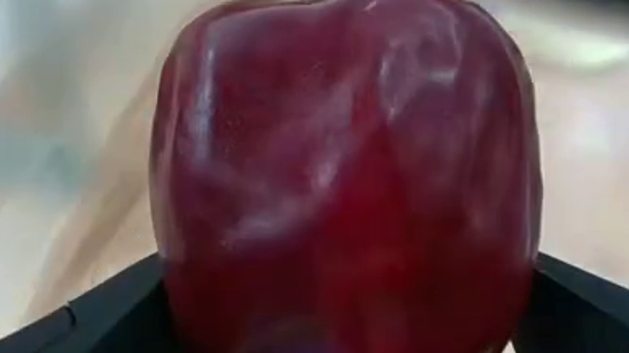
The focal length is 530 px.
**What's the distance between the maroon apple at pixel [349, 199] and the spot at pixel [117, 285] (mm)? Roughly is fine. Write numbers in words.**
forty-two millimetres

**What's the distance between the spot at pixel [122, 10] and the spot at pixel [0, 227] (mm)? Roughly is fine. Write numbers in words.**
one hundred sixty-eight millimetres

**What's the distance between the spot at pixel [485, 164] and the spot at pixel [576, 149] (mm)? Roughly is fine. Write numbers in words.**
three hundred thirteen millimetres

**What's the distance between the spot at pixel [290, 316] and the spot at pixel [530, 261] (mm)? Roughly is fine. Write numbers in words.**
forty-one millimetres

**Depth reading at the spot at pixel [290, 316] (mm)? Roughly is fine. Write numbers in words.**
sixty-seven millimetres

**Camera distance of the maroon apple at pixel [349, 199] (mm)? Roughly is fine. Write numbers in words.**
sixty-four millimetres

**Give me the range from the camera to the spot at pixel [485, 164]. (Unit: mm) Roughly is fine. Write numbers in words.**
seventy millimetres

